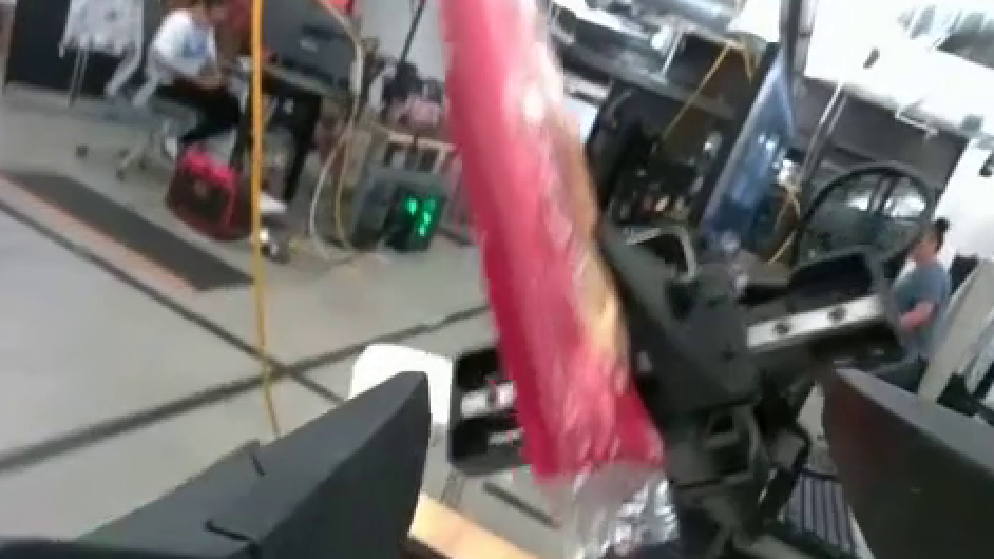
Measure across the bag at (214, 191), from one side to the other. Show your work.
Physical span ≈ 39.4 cm
Opposite edges: (193, 226), (231, 167)
Apparent span = √((231 − 193)² + (226 − 167)²) = 70 px
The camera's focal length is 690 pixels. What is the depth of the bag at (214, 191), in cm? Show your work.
Depth = focal length × physical span / apparent span = 690 × 39.4 / 70 = 388.4 cm
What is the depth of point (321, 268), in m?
3.953
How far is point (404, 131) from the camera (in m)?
4.760
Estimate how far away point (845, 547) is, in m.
0.968
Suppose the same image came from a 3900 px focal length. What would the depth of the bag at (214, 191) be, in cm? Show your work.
Depth = focal length × physical span / apparent span = 3900 × 39.4 / 70 = 2195.1 cm
